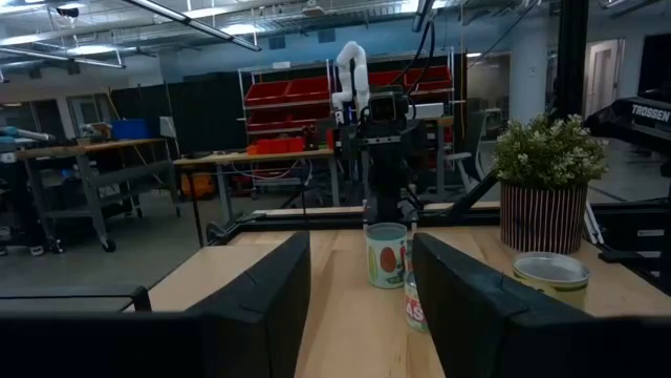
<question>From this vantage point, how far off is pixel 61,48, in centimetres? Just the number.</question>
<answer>447.3</answer>
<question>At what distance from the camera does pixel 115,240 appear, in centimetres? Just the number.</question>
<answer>335.2</answer>
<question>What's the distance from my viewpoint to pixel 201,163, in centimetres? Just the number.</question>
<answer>324.8</answer>
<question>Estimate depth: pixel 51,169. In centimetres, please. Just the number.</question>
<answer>330.0</answer>
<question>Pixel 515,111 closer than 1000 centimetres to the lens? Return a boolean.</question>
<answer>True</answer>
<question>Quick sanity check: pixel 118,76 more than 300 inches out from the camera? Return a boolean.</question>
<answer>False</answer>
